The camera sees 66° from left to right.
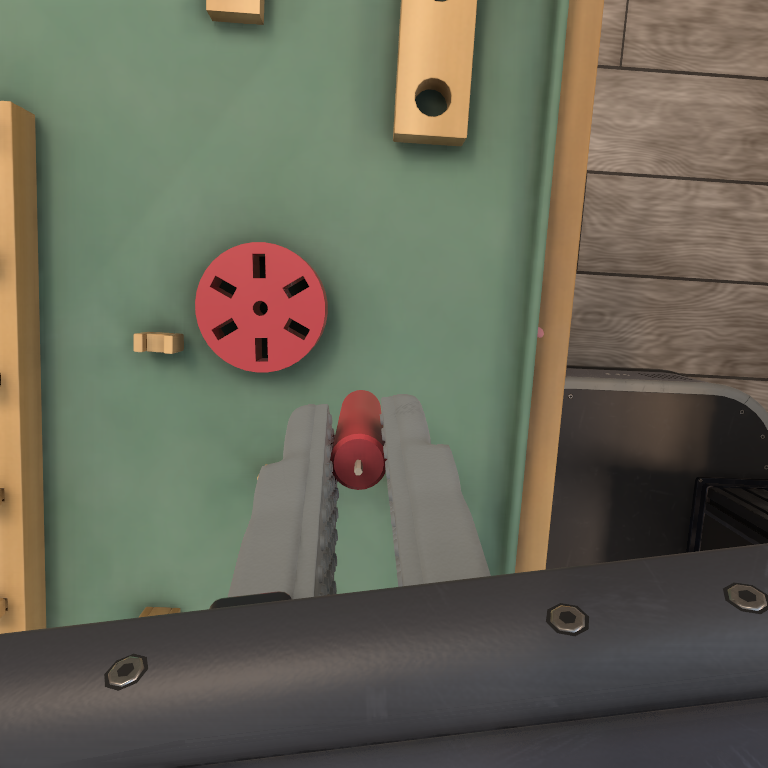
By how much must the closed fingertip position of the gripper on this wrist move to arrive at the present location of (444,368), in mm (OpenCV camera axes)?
(35, -20, 116)

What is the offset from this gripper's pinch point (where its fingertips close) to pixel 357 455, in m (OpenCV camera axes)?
(0.001, 0.004, -0.021)

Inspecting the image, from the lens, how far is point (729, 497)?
86.9 centimetres

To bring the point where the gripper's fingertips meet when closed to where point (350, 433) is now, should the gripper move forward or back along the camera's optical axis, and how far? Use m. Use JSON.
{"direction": "back", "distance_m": 0.019}

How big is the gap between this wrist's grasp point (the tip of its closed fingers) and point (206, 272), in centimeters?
13.0

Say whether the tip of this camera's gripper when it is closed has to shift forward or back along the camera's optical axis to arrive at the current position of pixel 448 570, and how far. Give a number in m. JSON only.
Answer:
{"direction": "back", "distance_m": 0.069}

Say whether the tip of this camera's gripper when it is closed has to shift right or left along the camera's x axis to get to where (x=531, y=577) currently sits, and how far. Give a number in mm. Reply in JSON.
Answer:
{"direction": "right", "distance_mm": 25}

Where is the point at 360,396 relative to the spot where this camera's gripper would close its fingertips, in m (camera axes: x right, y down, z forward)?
(-0.001, -0.009, 0.032)

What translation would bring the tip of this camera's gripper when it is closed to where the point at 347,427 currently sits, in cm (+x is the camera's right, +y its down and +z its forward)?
(-0.2, -0.2, -1.1)

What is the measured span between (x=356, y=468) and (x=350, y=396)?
0.07 m

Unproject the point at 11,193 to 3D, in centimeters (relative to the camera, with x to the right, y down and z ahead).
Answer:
(-15.4, -7.9, 24.6)

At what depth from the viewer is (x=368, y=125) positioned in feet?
0.86

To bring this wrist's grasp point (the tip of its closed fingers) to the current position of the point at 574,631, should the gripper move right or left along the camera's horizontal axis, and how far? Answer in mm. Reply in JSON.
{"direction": "right", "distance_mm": 28}

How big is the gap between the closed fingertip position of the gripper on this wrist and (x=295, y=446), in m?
0.03

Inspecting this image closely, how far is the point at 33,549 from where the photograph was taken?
276mm

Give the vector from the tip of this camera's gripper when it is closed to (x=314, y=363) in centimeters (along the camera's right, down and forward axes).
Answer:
(-2.6, -2.3, 11.4)

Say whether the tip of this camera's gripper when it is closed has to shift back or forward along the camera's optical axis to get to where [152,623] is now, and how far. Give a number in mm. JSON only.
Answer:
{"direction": "back", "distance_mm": 90}

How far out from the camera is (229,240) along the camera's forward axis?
0.27m
